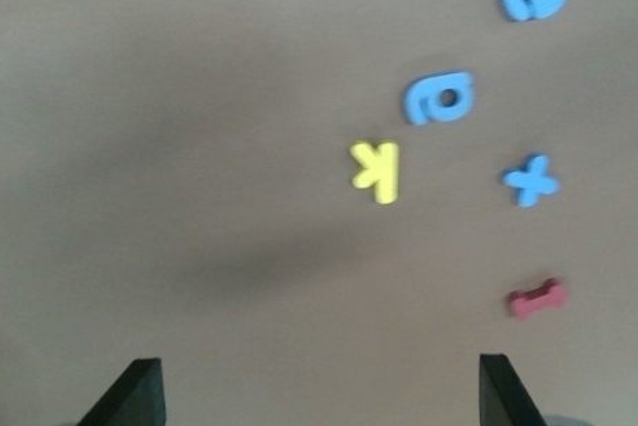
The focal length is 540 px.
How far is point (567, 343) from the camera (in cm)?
34.1
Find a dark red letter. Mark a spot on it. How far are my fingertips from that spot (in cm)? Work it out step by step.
Where the fingertips would meet: pixel (321, 365), depth ≈ 16.4 cm
Dark red letter: pixel (534, 299), depth ≈ 32.0 cm
Forward = object depth − fingertip depth = 32.0 − 16.4 = 15.6 cm
Right of the fingertips ≈ 11.7 cm
Down from the fingertips ≈ 1.7 cm
Total distance = √(forward² + right² + down²) = √(15.6² + 11.7² + 1.7²) = 19.6 cm
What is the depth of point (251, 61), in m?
0.26
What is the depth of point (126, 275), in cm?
28.9
